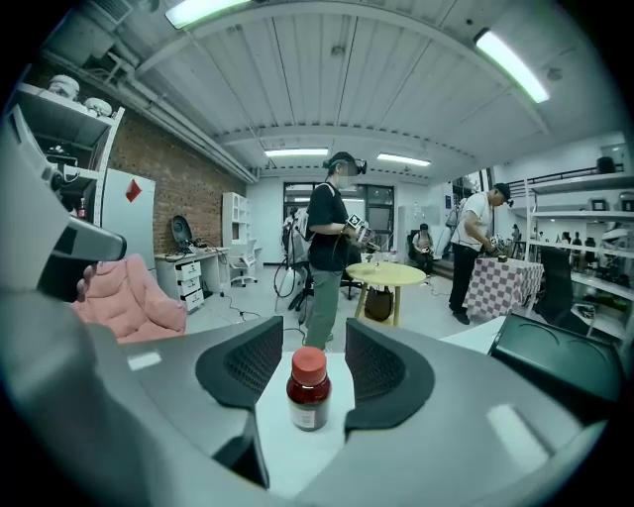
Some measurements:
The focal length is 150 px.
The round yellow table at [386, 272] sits 1.03 metres from the camera.
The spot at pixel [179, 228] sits 1.92 metres from the camera.
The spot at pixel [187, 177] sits 2.05 metres from the camera.
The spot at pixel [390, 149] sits 2.84 metres from the camera.
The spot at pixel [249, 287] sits 2.64 metres from the camera.
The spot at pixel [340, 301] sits 2.20 metres from the camera.
